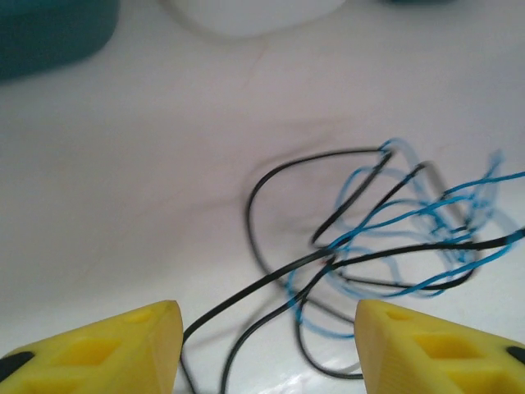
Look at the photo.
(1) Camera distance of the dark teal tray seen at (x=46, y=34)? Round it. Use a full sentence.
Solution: The z-distance from the camera to the dark teal tray is 13 centimeters.
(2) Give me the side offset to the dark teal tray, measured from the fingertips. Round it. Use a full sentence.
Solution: Centering the tool tip on the dark teal tray calls for a sideways translation of 9 centimeters left.
